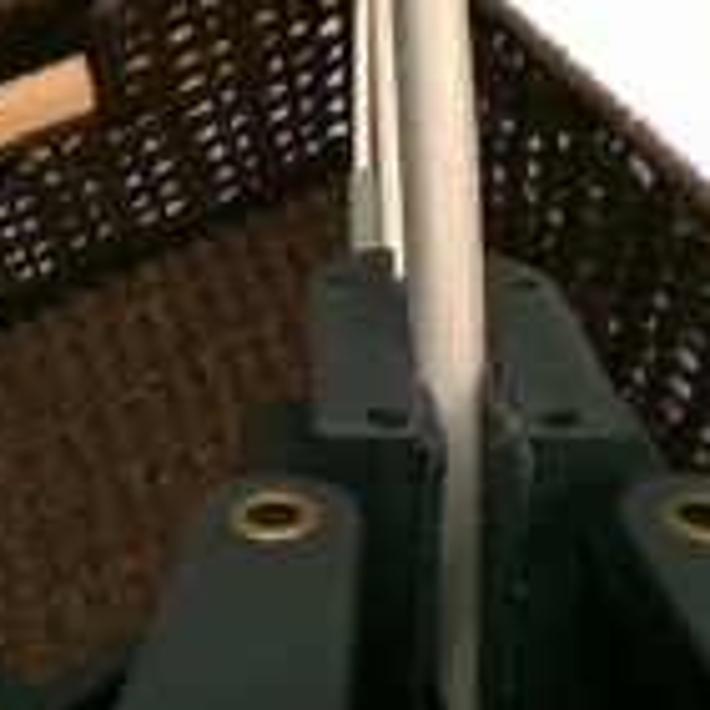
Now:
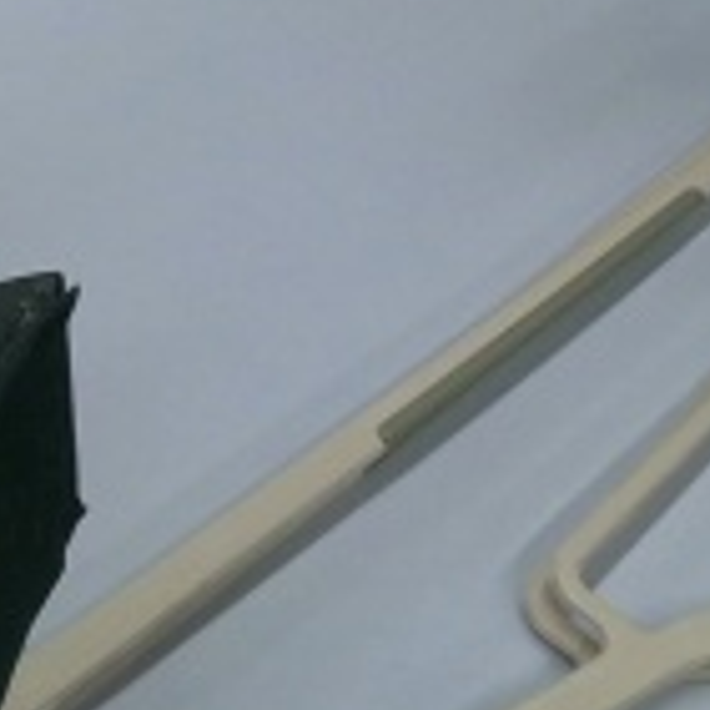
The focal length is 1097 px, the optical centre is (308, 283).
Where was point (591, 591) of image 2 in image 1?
out of view
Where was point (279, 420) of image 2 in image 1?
out of view
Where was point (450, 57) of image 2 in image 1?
out of view
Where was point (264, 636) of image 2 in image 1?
out of view
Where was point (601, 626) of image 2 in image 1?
out of view
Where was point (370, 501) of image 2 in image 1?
out of view
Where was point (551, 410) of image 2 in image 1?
out of view
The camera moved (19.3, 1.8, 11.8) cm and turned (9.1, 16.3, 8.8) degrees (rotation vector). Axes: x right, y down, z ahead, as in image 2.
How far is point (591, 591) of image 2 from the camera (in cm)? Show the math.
Same point in image 1: out of view, so can't triangulate
Depth ≈ 25.2 cm
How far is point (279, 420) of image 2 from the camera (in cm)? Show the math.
Same point in image 1: out of view, so can't triangulate
Depth ≈ 28.5 cm
